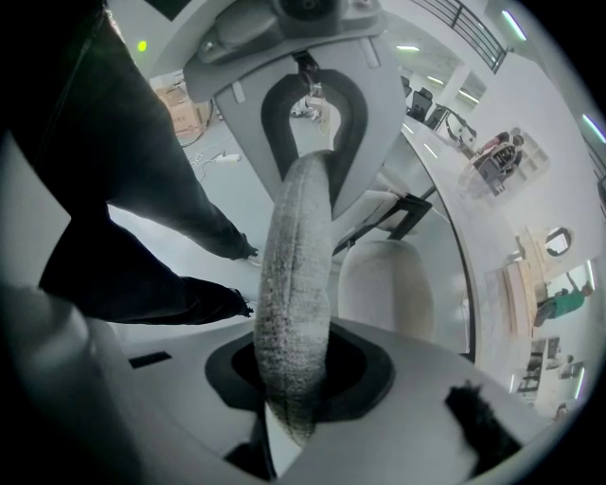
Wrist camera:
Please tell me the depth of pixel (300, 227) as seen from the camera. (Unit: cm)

Estimated at 6.3 cm.

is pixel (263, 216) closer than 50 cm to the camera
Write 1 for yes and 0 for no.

0

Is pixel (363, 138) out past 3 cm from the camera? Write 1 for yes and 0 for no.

1

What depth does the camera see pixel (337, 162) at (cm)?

7.7 cm.

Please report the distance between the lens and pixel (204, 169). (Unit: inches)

Approximately 44.7 in.

